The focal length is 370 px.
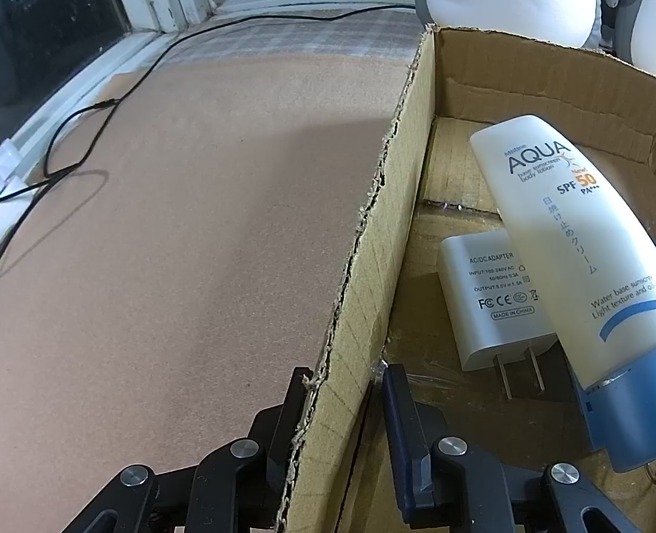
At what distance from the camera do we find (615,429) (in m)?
0.071

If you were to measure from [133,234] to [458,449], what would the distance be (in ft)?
0.661

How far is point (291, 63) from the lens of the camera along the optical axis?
11.34 inches

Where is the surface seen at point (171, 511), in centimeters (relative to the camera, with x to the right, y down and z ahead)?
(-3.5, 5.2, 6.2)

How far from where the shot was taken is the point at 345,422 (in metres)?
0.095

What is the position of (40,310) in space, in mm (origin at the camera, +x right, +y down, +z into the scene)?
(-182, 25, 180)

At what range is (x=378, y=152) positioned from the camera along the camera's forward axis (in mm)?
205

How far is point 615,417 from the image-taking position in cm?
7.2

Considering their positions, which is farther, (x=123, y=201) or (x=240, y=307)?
(x=123, y=201)

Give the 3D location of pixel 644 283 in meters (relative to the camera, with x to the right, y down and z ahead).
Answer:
(0.093, 0.004, 0.080)

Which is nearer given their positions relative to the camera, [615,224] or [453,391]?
[615,224]

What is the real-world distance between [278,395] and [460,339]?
0.237 feet

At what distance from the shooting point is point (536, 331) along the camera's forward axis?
0.107 metres

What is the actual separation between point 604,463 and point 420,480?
3.49 inches

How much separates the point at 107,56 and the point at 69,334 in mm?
405

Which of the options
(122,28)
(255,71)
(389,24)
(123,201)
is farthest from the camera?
(122,28)

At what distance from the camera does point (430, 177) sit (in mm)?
180

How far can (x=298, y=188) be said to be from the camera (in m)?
0.197

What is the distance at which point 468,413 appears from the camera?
117 mm

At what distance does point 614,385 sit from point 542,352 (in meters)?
0.044

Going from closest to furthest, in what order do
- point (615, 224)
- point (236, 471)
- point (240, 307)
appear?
point (236, 471)
point (615, 224)
point (240, 307)

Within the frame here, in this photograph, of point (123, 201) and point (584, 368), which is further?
point (123, 201)

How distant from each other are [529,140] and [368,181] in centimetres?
8.9
